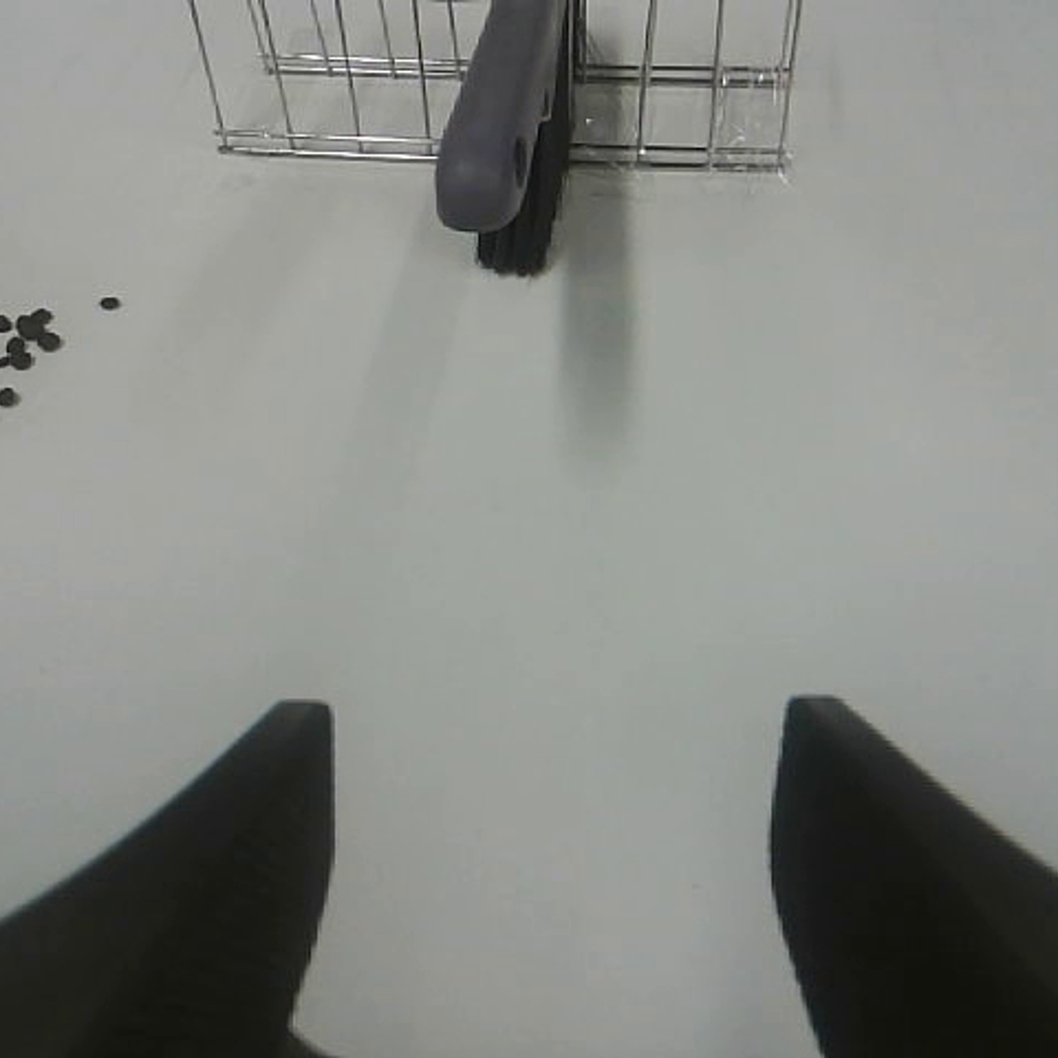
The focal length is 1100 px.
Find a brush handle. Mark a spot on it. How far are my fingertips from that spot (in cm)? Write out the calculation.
Where the fingertips would meet: pixel (553, 777), depth ≈ 12.0 cm
Brush handle: pixel (510, 87), depth ≈ 36.9 cm
Forward = object depth - fingertip depth = 36.9 - 12.0 = 24.9 cm
Right of the fingertips ≈ -1.4 cm
Down from the fingertips ≈ -16.6 cm
Distance = √(forward² + right² + down²) = √(24.9² + (-1.4)² + (-16.6)²) = 30.0 cm
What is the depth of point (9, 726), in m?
0.376
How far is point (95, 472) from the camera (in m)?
0.446
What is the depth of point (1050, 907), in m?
0.078
